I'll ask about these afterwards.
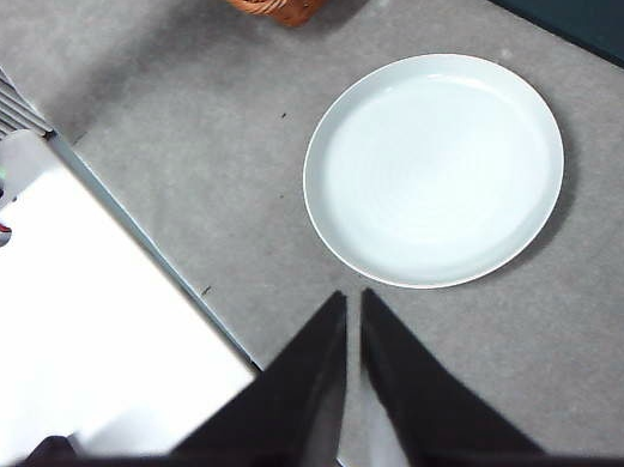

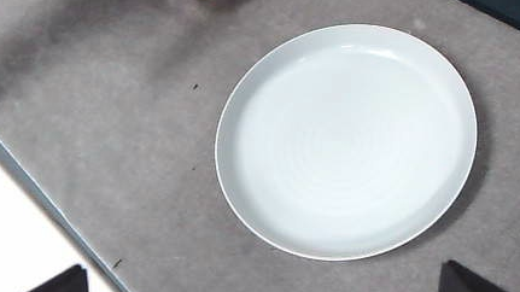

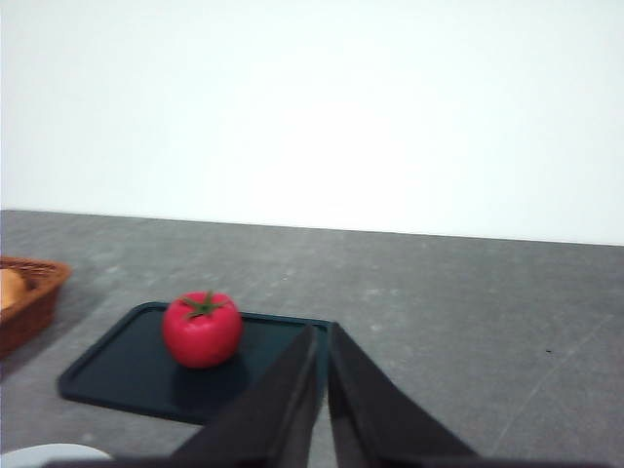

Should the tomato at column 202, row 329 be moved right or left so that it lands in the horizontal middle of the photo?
right
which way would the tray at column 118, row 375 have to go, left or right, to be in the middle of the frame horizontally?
right
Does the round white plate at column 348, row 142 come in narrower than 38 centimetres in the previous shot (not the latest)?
Yes
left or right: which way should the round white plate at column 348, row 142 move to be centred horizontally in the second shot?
left
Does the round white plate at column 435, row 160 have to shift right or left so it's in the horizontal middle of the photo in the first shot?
left
